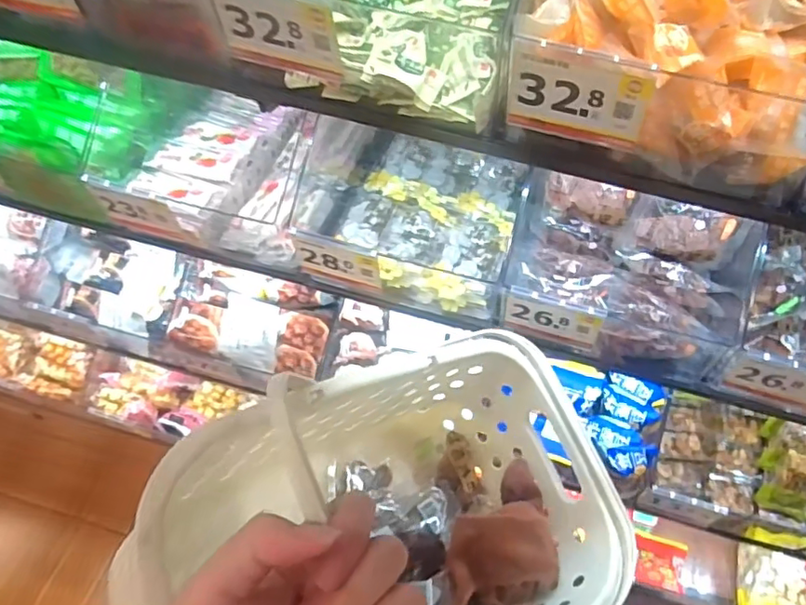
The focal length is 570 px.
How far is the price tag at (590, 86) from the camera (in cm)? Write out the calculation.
Edge pixels: (508, 78), (646, 111)
Real size ~ 9.3 cm
Apparent size = sqrt((646 - 508)**2 + (111 - 78)**2) = 142 px
Depth = focal length * real size / apparent size = 570 * 9.3 / 142 = 37.3 cm
